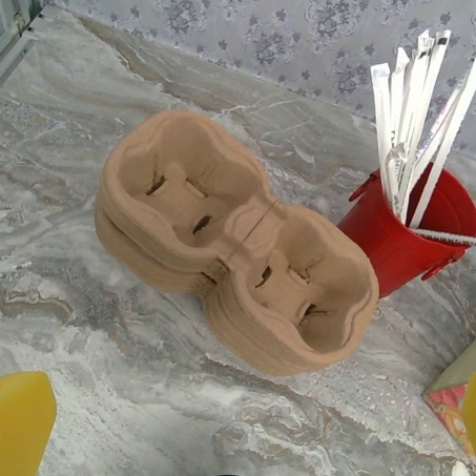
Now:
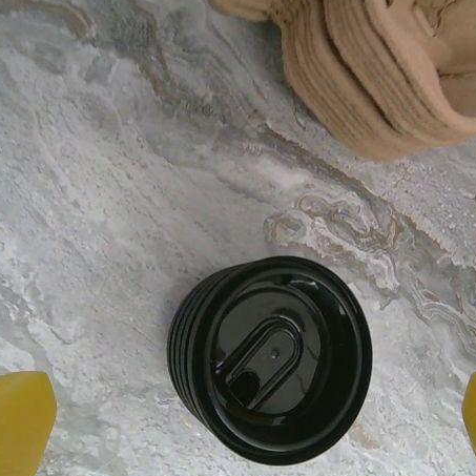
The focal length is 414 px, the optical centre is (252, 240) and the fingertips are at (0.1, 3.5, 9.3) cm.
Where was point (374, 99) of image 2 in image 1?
[263, 348]
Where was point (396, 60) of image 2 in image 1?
[265, 330]
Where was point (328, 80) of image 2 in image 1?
[233, 336]
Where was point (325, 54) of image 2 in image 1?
[226, 321]
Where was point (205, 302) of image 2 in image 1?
out of view
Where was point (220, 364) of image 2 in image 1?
out of view
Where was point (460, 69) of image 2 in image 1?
[327, 307]
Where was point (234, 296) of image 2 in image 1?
out of view
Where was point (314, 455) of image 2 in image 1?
out of view
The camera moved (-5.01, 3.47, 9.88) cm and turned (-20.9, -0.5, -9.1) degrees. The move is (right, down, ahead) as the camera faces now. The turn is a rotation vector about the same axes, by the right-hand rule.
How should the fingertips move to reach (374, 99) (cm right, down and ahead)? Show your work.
In image 1: (263, 348)
Lens distortion: small
Without the rotation = (263, 348) rotated by (20.9, 0.5, 9.1) degrees = (261, 196)
Shift in x = 261 - 374 = -113 px
Pixels from centre = 261 - 252 = 9 px
Depth = (focal length × move right - pixels from centre × move ahead) / shift = (414 × (-5.01) - 9 × 9.88) / (-113) = (-2074.14 - 88.92) / (-113) = -2163.06 / (-113) = 19.1 cm
Right of the camera = (x - centre x) × depth / focal length = (374 - 252) × 19.1 / 414 = 5.6 cm
Down from the camera = (y - centre y) × depth / focal length = (99 - 240) × 19.1 / 414 = -6.5 cm
From the fingertips = (right, down, depth) - fingertips = (5.6, -6.5, 19.1) - (0.1, 3.5, 9.3) = (5.5, -10.0, 9.8) cm
Would closing now pinch that exact spot? no
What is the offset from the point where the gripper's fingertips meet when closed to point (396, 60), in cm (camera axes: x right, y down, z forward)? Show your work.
In image 1: (265, 330)
Lens distortion: small
Without the rotation = (265, 330) rotated by (20.9, 0.5, 9.1) degrees = (266, 179)
Shift in x = 266 - 396 = -130 px
Pixels from centre = 266 - 252 = 14 px
Depth = (focal length × move right - pixels from centre × move ahead) / shift = (414 × (-5.01) - 14 × 9.88) / (-130) = (-2074.14 - 138.32) / (-130) = -2212.46 / (-130) = 17.0 cm
Right of the camera = (x - centre x) × depth / focal length = (396 - 252) × 17.0 / 414 = 5.9 cm
Down from the camera = (y - centre y) × depth / focal length = (60 - 240) × 17.0 / 414 = -7.4 cm
From the fingertips = (right, down, depth) - fingertips = (5.9, -7.4, 17.0) - (0.1, 3.5, 9.3) = (5.8, -10.9, 7.7) cm
Would closing now pinch that exact spot? no
